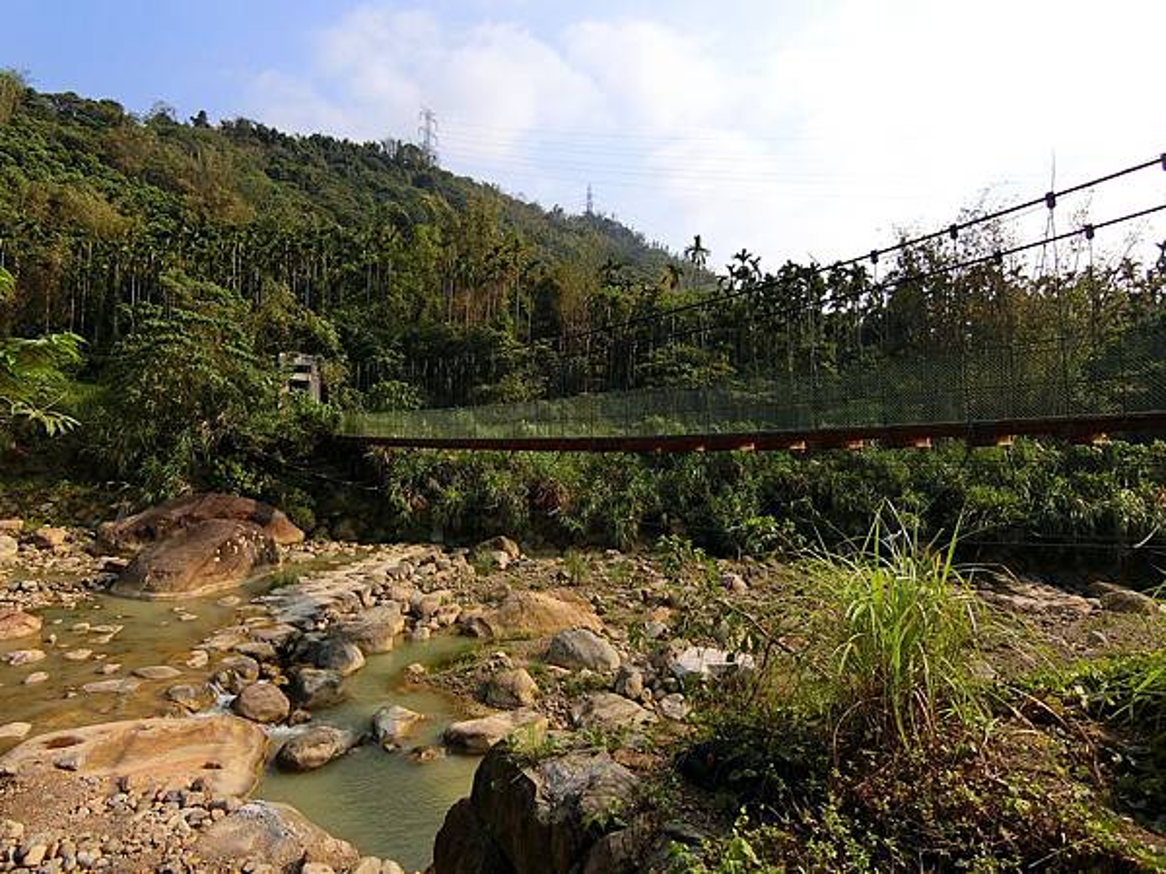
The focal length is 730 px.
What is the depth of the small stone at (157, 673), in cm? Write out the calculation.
Opposite edges: (133, 674), (180, 671)
Actual size ≈ 33.2 cm
Size in the image = √((180 − 133)² + (674 − 671)²) = 47 px
Distance from the camera = focal length × actual size / size in the image = 730 × 33.2 / 47 = 515.7 cm
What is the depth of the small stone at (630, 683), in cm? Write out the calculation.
Opposite edges: (631, 665), (631, 699)
Actual size ≈ 21.6 cm
Size in the image = 699 − 665 = 34 px
Distance from the camera = focal length × actual size / size in the image = 730 × 21.6 / 34 = 463.8 cm
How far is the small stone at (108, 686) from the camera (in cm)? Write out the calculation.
Opposite edges: (82, 686), (141, 685)
Actual size ≈ 38.7 cm
Size in the image = √((141 − 82)² + (686 − 685)²) = 59 px
Distance from the camera = focal length × actual size / size in the image = 730 × 38.7 / 59 = 478.8 cm
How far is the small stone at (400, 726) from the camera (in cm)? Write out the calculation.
Opposite edges: (371, 718), (423, 718)
Actual size ≈ 30.7 cm
Size in the image = 423 − 371 = 52 px
Distance from the camera = focal length × actual size / size in the image = 730 × 30.7 / 52 = 431.0 cm
